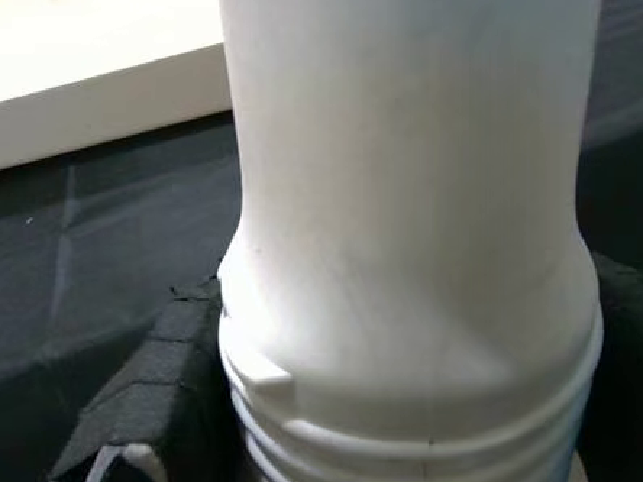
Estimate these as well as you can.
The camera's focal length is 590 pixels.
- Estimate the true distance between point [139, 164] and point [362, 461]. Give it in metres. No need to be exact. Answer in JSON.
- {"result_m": 0.18}
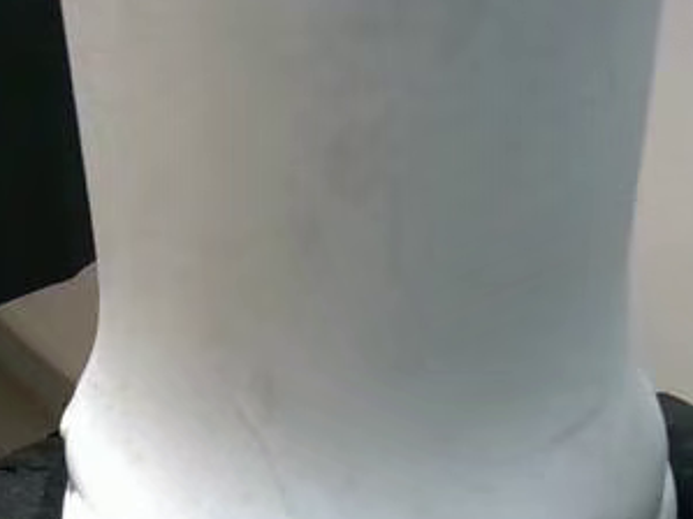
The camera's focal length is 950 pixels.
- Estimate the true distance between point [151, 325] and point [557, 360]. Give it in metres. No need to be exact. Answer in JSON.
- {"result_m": 0.03}
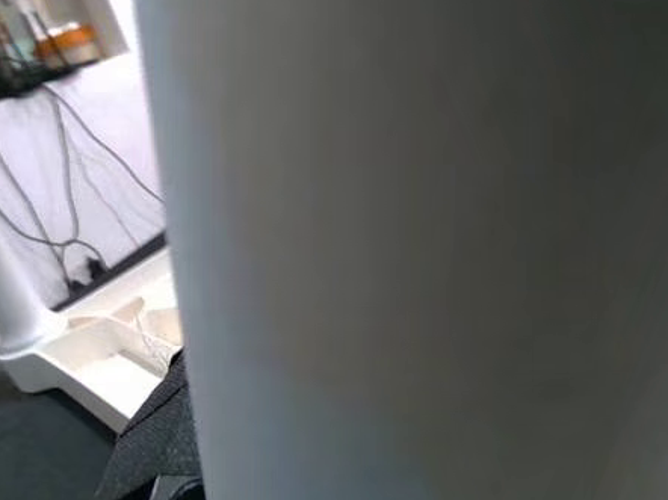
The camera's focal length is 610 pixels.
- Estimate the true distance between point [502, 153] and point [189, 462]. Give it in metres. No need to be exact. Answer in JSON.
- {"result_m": 0.05}
